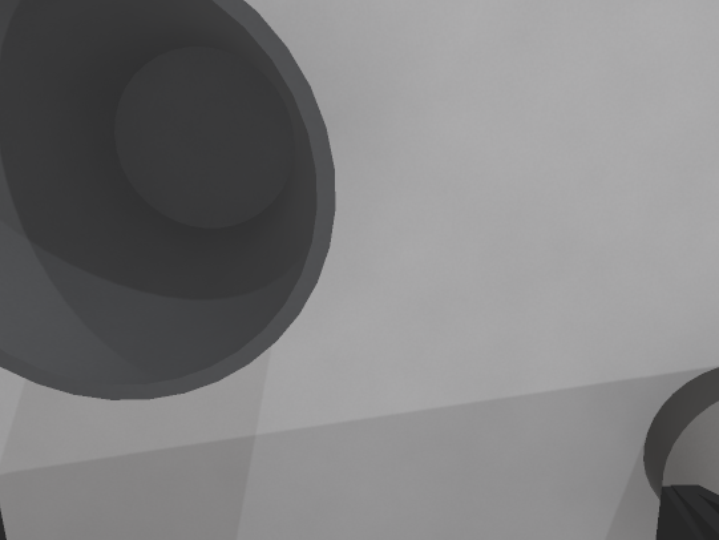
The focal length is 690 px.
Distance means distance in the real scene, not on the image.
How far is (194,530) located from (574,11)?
189 millimetres

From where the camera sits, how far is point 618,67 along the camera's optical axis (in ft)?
0.58

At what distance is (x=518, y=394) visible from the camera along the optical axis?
205mm

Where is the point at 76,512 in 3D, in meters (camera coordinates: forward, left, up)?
(0.218, 0.089, -0.077)

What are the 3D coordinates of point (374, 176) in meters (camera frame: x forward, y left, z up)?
(0.186, -0.004, 0.025)

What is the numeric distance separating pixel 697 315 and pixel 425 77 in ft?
0.34

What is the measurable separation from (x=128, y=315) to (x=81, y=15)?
0.06 m

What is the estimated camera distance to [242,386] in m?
0.20

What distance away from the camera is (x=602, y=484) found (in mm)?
213

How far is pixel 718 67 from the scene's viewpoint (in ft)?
0.58

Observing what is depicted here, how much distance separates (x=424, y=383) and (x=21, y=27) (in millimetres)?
136

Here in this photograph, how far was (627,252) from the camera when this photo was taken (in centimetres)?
19.1

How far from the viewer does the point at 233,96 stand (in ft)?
0.58

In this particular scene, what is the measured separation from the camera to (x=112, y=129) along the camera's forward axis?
179 mm
